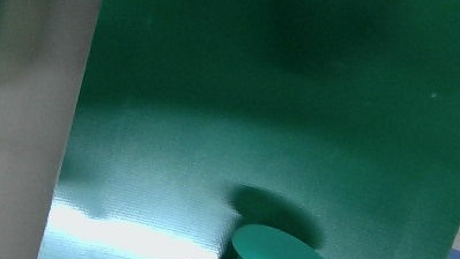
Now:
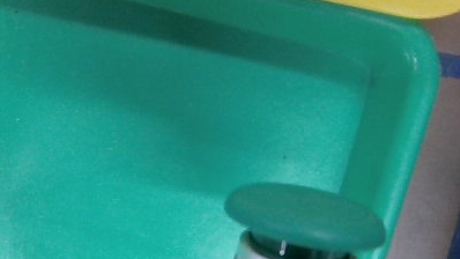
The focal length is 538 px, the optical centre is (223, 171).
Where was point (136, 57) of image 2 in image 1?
out of view
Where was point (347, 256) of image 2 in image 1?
on the gripper
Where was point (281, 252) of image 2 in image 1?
moved
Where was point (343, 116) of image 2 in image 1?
out of view
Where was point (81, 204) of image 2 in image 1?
out of view
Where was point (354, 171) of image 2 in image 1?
out of view
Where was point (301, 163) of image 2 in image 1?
out of view
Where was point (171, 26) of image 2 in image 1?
out of view
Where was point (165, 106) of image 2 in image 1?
out of view
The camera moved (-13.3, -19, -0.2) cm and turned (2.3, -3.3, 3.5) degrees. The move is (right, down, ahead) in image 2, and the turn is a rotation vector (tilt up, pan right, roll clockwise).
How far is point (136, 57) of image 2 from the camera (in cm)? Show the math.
Match in image 1: out of view, so can't triangulate
Depth by eye ≈ 23.6 cm
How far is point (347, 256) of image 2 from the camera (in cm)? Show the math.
Match in image 1: it moves with the camera, so can't triangulate
Depth by eye ≈ 13.8 cm
